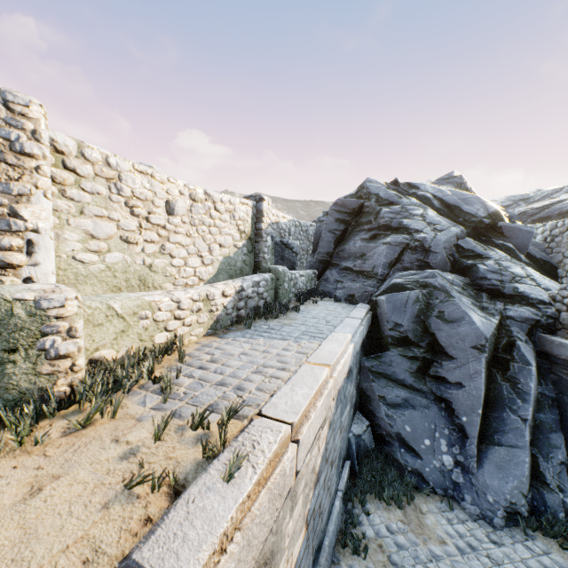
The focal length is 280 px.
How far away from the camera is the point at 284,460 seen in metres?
2.30

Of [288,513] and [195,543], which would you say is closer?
[195,543]

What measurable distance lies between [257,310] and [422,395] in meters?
4.41

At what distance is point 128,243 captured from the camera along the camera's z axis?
4.59 m

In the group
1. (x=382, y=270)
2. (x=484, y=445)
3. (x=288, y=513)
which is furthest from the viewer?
(x=382, y=270)

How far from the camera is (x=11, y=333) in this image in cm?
251

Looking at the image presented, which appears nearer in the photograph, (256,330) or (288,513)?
(288,513)

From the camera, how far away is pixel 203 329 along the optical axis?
5.25 m

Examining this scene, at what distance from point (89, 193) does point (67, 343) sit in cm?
223

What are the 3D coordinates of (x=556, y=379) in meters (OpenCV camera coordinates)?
(6.07, 2.12, 6.32)

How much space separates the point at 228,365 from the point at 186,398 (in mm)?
967

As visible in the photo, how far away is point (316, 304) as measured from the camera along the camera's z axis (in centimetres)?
891

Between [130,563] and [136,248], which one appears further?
[136,248]

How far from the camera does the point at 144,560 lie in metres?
1.40

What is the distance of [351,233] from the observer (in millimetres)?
11156

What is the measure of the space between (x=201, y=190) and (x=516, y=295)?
8078 mm

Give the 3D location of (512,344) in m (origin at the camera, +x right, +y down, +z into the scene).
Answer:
(5.38, 1.43, 6.69)

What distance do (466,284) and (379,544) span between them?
20.5ft

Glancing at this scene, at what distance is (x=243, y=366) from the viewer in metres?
4.02

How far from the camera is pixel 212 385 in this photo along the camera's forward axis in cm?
345

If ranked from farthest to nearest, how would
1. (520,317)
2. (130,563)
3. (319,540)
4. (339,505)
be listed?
(520,317)
(339,505)
(319,540)
(130,563)

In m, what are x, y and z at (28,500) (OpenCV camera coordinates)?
(-1.64, 1.39, 1.83)

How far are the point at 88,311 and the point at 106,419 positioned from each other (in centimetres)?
122
